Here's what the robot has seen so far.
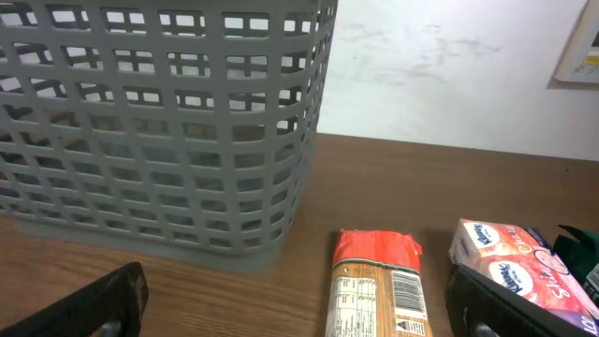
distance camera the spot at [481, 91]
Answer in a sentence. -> The picture puts the spot at [481, 91] at a depth of 539 mm.
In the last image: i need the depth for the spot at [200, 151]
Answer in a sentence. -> The camera is separated from the spot at [200, 151] by 224 mm.
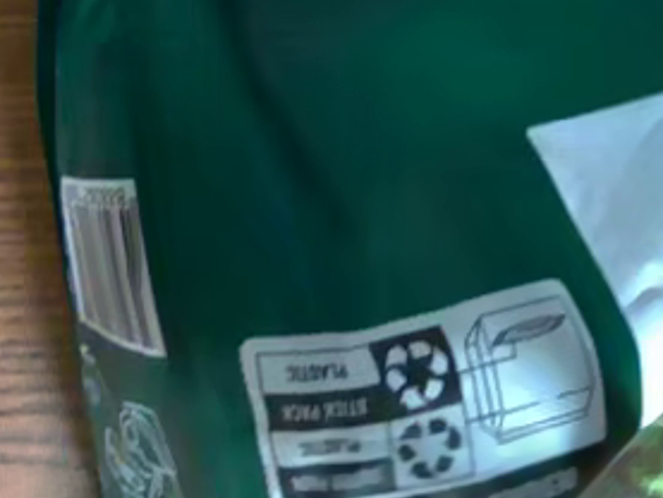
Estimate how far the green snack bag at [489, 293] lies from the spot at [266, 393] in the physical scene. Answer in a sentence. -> The distance from the spot at [266, 393] to the green snack bag at [489, 293] is 30 mm.
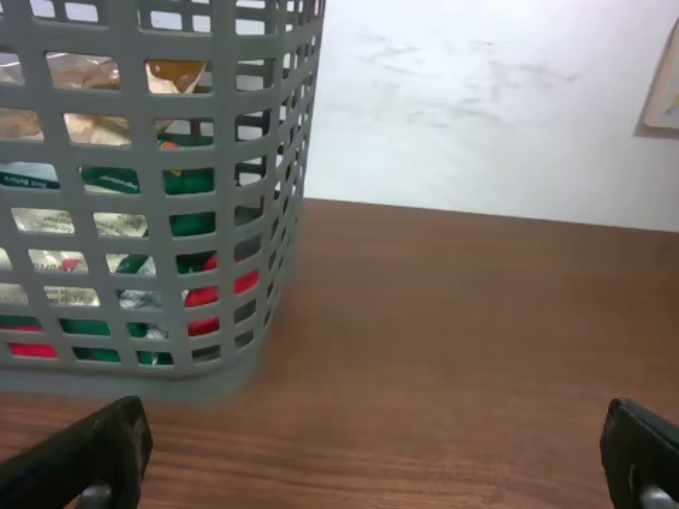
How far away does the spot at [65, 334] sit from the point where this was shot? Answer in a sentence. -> The z-distance from the camera to the spot at [65, 334] is 267 mm.
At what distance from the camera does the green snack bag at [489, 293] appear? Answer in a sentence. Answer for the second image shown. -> The range from the camera to the green snack bag at [489, 293] is 96 mm.
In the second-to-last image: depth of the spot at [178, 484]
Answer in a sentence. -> The range from the camera to the spot at [178, 484] is 108 mm.
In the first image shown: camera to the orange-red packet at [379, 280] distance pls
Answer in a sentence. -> The z-distance from the camera to the orange-red packet at [379, 280] is 272 mm.
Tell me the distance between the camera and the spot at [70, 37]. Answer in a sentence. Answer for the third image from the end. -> The spot at [70, 37] lies at roughly 186 mm from the camera.
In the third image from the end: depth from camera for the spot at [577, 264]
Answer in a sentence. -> The range from the camera to the spot at [577, 264] is 292 mm.
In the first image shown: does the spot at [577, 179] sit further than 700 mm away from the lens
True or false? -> false
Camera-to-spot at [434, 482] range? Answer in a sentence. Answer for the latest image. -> The camera depth at the spot at [434, 482] is 270 mm.
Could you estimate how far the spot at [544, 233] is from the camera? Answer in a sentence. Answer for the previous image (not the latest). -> The camera sees the spot at [544, 233] at a depth of 102 mm.
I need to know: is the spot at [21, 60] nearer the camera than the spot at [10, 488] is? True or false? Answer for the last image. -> false
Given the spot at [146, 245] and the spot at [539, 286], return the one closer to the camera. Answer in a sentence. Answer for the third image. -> Depth-wise, of the spot at [146, 245] and the spot at [539, 286], the nearer is the spot at [146, 245].
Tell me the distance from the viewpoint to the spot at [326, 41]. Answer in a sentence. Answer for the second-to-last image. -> The range from the camera to the spot at [326, 41] is 101 mm.
